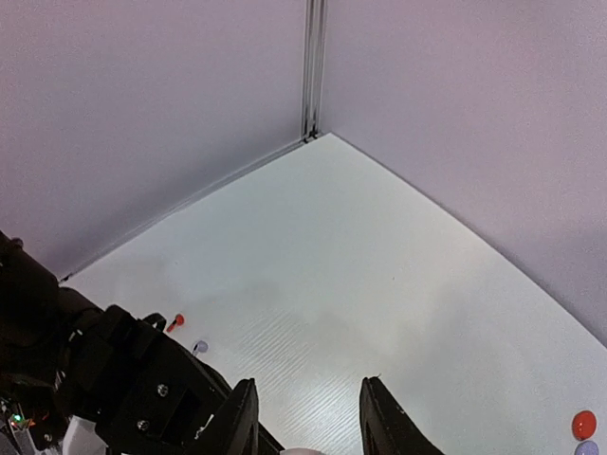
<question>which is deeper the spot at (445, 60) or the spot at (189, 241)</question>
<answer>The spot at (189, 241).</answer>
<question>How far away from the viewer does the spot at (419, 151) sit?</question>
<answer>59 cm.</answer>
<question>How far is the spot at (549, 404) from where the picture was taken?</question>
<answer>35 cm.</answer>
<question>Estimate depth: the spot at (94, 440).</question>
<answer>13 cm.</answer>
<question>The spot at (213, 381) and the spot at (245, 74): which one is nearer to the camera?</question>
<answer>The spot at (213, 381).</answer>
